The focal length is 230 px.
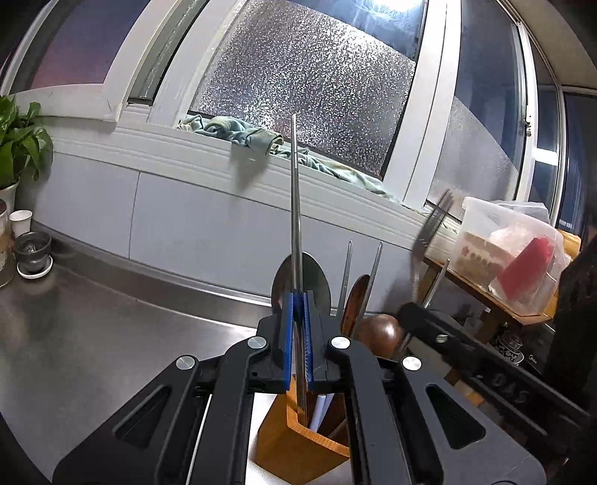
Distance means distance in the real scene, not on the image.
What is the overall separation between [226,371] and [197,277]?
0.28 m

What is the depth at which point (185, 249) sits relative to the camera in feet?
0.97

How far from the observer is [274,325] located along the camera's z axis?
0.306 ft

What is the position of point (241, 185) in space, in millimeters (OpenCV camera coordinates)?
(-74, -71, 285)

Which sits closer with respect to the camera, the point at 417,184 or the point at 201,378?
the point at 201,378

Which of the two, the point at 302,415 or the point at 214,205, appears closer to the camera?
the point at 302,415

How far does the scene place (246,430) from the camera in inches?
1.77

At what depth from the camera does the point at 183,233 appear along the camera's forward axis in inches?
11.37

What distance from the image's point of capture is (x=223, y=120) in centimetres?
26.1

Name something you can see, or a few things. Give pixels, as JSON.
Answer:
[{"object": "steel counter", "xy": [93, 336]}, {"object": "chopstick", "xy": [295, 194]}]

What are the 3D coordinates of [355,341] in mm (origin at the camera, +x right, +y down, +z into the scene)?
(21, 38, 79)

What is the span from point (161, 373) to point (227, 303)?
26.9cm

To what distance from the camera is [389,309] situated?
418 millimetres

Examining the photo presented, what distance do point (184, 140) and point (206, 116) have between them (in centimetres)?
6.0

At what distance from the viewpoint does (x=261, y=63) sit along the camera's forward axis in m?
0.27

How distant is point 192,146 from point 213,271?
17.6cm

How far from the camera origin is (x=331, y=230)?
0.33 m

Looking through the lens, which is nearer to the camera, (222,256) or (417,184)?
(222,256)
